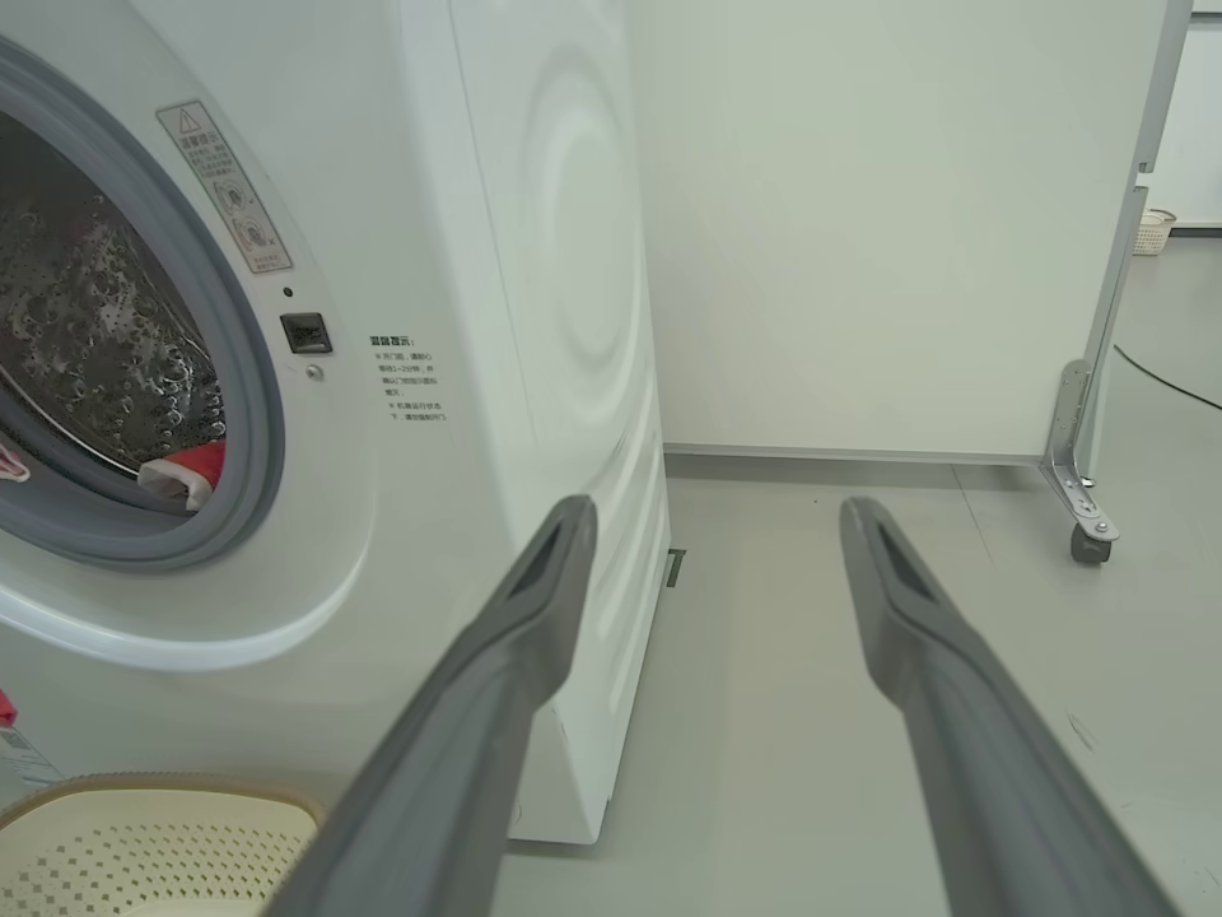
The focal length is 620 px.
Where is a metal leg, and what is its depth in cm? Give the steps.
Position in the image: (1097, 533)
Opposite edges: (1061, 379), (1088, 562)
Apparent size = sqrt((1088 - 1061)**2 + (562 - 379)**2) = 185 px
Actual size ~ 26.3 cm
Distance from the camera = focal length * actual size / apparent size = 620 * 26.3 / 185 = 88.1 cm
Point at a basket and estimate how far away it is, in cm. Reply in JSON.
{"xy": [125, 845], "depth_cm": 48.4}
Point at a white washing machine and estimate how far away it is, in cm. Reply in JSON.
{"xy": [266, 214], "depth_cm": 29.3}
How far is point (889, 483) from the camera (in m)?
1.044
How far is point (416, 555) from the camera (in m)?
0.367
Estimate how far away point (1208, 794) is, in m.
0.552
